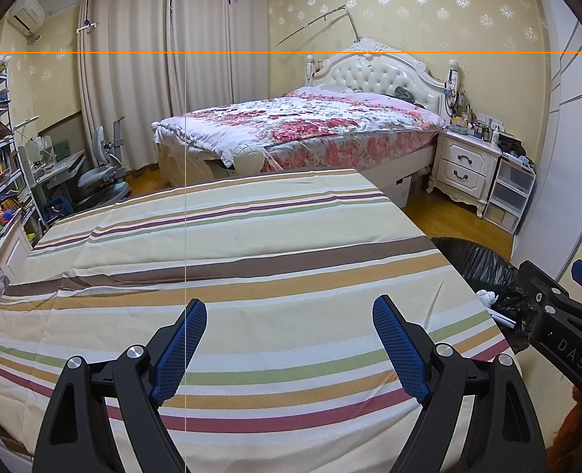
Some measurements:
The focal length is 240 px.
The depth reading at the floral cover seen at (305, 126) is 2.8 ft.
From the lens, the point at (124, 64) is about 5.4 ft away.
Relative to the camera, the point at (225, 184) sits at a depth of 1.5 ft.
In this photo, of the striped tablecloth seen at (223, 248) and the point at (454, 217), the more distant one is the point at (454, 217).
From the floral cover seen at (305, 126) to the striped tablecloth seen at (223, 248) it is 2.4 ft.
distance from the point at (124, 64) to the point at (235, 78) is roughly 4.8 ft
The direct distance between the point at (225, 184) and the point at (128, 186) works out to 7.0 ft.
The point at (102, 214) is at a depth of 1.3 ft.
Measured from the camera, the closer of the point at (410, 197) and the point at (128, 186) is the point at (410, 197).
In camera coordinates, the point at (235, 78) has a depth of 8.5 ft.
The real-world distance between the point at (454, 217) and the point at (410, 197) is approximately 1.3 ft.
